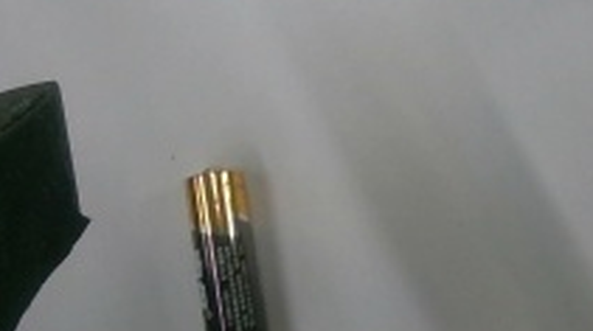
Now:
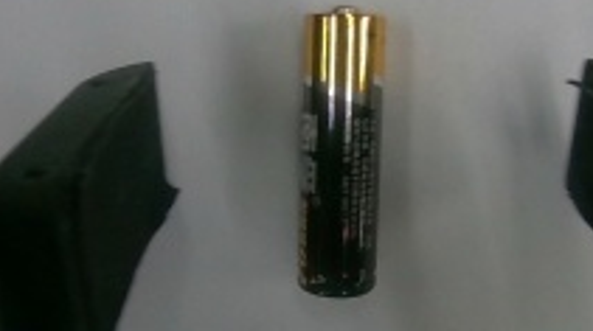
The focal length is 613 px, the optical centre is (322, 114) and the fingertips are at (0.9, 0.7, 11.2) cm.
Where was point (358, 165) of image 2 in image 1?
[233, 280]
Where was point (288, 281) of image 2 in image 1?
out of view
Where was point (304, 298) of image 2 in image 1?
out of view
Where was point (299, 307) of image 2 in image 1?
out of view
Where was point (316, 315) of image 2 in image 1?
out of view
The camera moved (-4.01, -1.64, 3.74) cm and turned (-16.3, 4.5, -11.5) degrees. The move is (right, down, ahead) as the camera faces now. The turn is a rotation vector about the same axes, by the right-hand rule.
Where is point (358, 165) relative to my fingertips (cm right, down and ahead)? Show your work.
In image 1: (233, 280)
Lens distortion: small
Without the rotation = (233, 280) rotated by (16.3, -4.5, 11.5) degrees = (173, 79)
Shift in x = 173 - 358 = -185 px
Pixels from centre = 173 - 322 = -149 px
Depth = (focal length * move right - pixels from centre * move ahead) / shift = (613 * (-4.01) - (-149) * 3.74) / (-185) = (-2458.13 - (-557.26)) / (-185) = -1900.87 / (-185) = 10.3 cm
Right of the camera = (x - centre x) * depth / focal length = (358 - 322) * 10.3 / 613 = 0.6 cm
Down from the camera = (y - centre y) * depth / focal length = (165 - 114) * 10.3 / 613 = 0.9 cm
From the fingertips = (right, down, depth) - fingertips = (0.6, 0.9, 10.3) - (0.9, 0.7, 11.2) = (-0.3, 0.2, -0.9) cm
If I closed now, would that point be between the fingertips? yes
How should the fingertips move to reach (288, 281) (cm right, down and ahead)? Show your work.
In image 1: out of view, so can't triangulate
Depth by eye: about 11.9 cm
Right of the camera = (x - centre x) * depth / focal length = (288 - 322) * 11.9 / 613 = -0.7 cm
Down from the camera = (y - centre y) * depth / focal length = (281 - 114) * 11.9 / 613 = 3.2 cm
From the fingertips = (right, down, depth) - fingertips = (-0.7, 3.2, 11.9) - (0.9, 0.7, 11.2) = (-1.6, 2.5, 0.7) cm
If I closed now, would that point be between the fingertips? no
